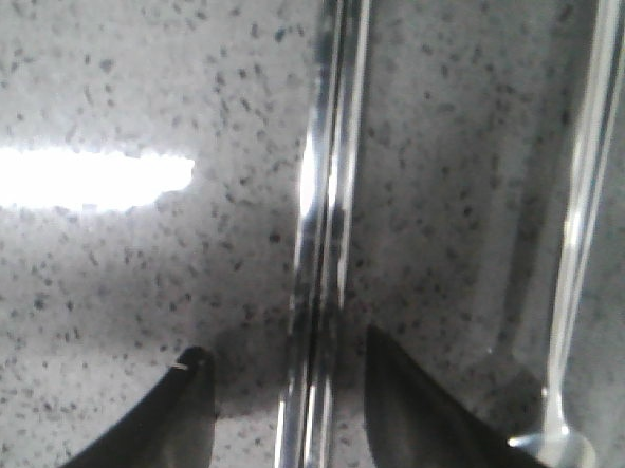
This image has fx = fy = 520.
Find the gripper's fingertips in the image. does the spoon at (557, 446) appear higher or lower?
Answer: lower
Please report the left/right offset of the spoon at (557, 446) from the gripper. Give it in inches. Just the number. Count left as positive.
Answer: -2.8
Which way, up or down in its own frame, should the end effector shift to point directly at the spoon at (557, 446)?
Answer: down
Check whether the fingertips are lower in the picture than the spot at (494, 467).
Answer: no
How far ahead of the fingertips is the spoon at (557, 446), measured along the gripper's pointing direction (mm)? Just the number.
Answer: 15
